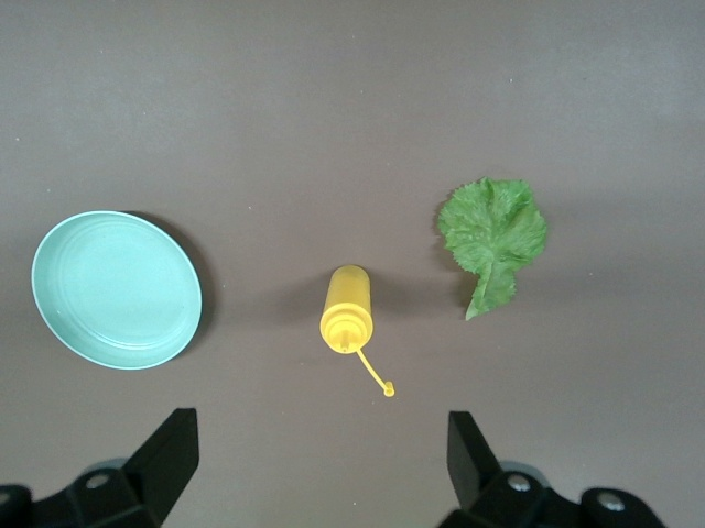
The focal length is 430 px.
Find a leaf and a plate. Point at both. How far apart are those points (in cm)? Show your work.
Leaf: at (490, 220), depth ≈ 48.1 cm
Plate: at (116, 286), depth ≈ 51.4 cm
Gap in the image plane ≈ 44.9 cm
Depth gap = 51.4 - 48.1 = 3.3 cm
Total distance = sqrt(gap in the image plane^2 + depth gap^2) = sqrt(44.9^2 + 3.3^2) = 45.0 cm
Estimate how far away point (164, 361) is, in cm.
51.8
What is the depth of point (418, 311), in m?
0.523
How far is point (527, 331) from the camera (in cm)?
52.7
